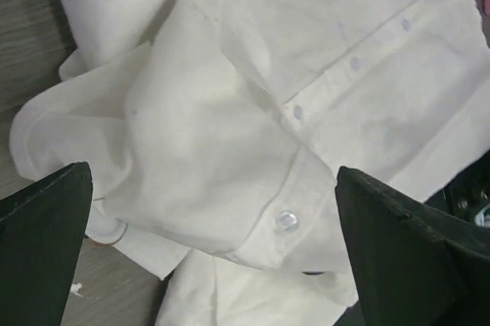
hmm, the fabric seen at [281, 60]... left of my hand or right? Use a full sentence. To bring the tool in line with the fabric seen at [281, 60], nudge it right.
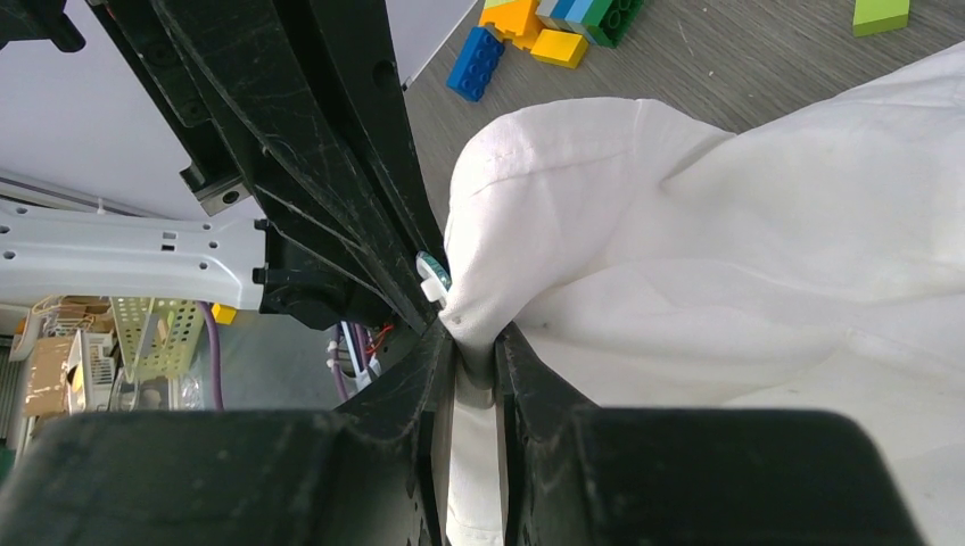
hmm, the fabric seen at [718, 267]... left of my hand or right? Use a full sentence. To bring the tool in line with the fabric seen at [718, 267], nudge it right.
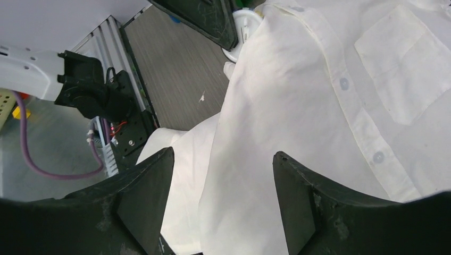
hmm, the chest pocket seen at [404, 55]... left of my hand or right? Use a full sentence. To bring the tool in line with the chest pocket seen at [404, 55], nudge it right.
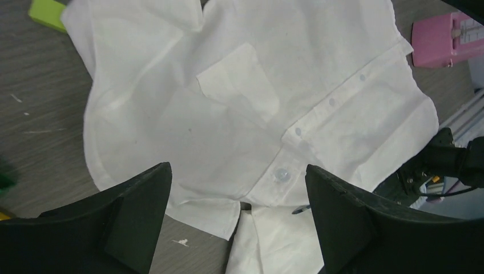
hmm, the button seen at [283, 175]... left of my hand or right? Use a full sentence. To bring the tool in line with the button seen at [283, 175], nudge it right.
